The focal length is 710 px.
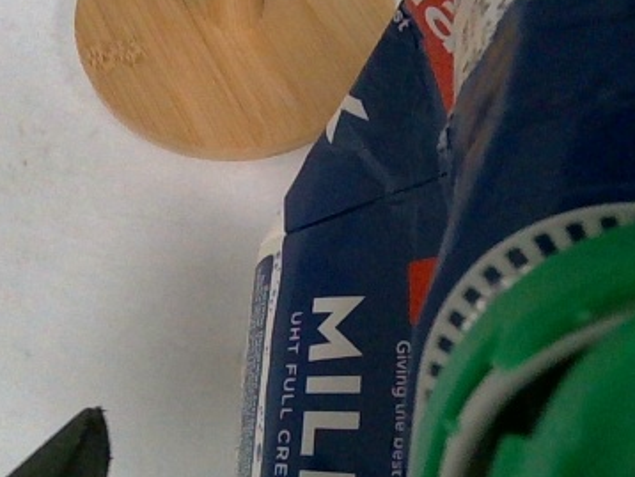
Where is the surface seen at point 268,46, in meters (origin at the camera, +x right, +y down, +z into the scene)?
(-0.019, -0.073, 0.274)

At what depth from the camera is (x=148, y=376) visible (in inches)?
9.39

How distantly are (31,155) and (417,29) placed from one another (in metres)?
0.21

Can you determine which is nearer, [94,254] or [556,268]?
[556,268]

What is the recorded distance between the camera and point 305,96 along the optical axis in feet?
0.88

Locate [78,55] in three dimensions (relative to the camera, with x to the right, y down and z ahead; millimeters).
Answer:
(-92, -70, 271)

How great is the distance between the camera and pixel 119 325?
0.804 ft

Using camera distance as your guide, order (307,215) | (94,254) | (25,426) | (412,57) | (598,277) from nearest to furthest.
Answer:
1. (598,277)
2. (412,57)
3. (307,215)
4. (25,426)
5. (94,254)

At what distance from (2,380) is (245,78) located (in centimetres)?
14.0

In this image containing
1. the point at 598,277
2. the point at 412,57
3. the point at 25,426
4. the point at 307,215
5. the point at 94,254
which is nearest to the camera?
the point at 598,277

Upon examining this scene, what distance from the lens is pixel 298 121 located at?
0.26m

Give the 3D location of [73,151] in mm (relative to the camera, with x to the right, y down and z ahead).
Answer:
(-94, -34, 271)

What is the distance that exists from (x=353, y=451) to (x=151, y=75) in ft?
0.65

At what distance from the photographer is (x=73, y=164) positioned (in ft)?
0.88

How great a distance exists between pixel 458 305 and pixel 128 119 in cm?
22.6

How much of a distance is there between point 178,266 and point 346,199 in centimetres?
14.4

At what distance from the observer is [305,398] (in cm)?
12.0

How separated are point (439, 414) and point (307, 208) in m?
0.08

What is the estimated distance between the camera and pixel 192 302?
0.818ft

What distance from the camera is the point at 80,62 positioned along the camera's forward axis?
0.27m

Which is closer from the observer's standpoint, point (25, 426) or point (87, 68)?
point (25, 426)

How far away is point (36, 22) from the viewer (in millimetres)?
294

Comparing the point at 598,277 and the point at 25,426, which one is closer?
the point at 598,277
